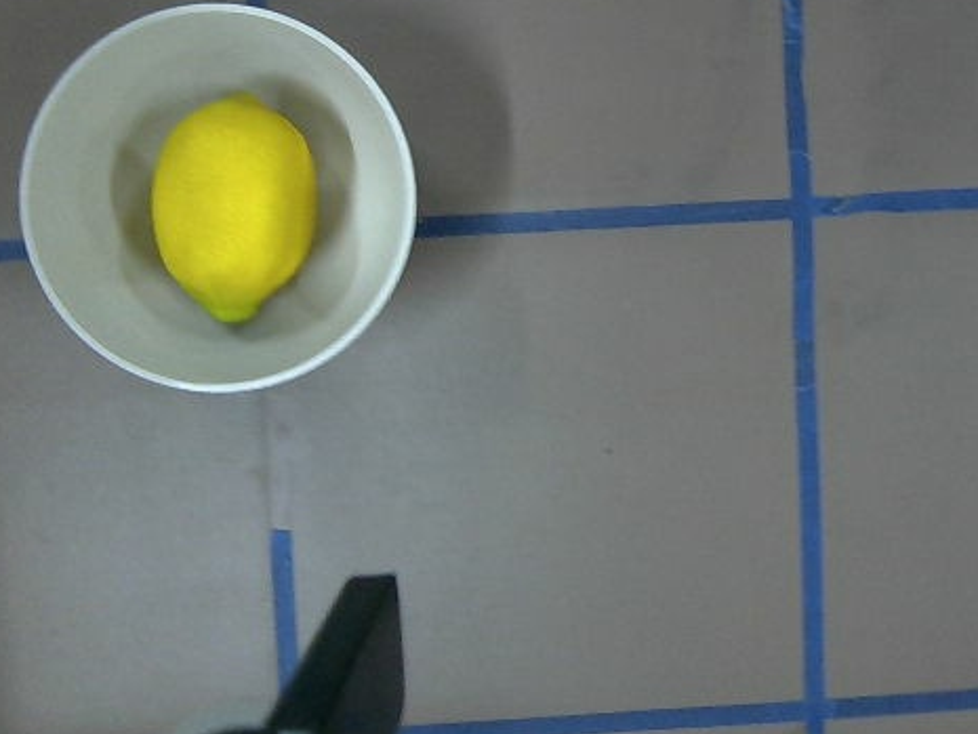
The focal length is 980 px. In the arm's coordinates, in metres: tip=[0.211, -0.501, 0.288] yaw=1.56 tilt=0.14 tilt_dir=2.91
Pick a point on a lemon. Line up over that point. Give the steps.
Lemon: at (232, 184)
Going straight down, the gripper lands at: (627, 381)
Gap right in the image ≈ -0.156 m
Gap up in the image ≈ 0.089 m
Image right, in the arm's axes = (cos(yaw), sin(yaw)) = (cos(1.56), sin(1.56)) = (0.011, 1.000)
Image up, in the arm's axes = (-sin(yaw), cos(yaw)) = (-1.000, 0.011)
Move = gap right × image right + gap up × image up = -0.156 × (0.011, 1.000) + 0.089 × (-1.000, 0.011) = (-0.091, -0.155) m
Goal = tip + move = (0.211, -0.501) + (-0.091, -0.155) = (0.120, -0.656) m
Distance to move = √((-0.091)² + (-0.155)²) = 0.180 m
Lined up before moving (within 0.02 m)? 0.180 ≥ 0.02, so no
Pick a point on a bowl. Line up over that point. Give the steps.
Bowl: at (106, 116)
Going straight down, the gripper lands at: (627, 381)
Gap right in the image ≈ -0.211 m
Gap up in the image ≈ 0.120 m
Image right, in the arm's axes = (cos(yaw), sin(yaw)) = (cos(1.56), sin(1.56)) = (0.011, 1.000)
Image up, in the arm's axes = (-sin(yaw), cos(yaw)) = (-1.000, 0.011)
Move = gap right × image right + gap up × image up = -0.211 × (0.011, 1.000) + 0.120 × (-1.000, 0.011) = (-0.122, -0.210) m
Goal = tip + move = (0.211, -0.501) + (-0.122, -0.210) = (0.089, -0.711) m
Distance to move = √((-0.122)² + (-0.210)²) = 0.243 m
Lined up before moving (within 0.02 m)? 0.243 ≥ 0.02, so no
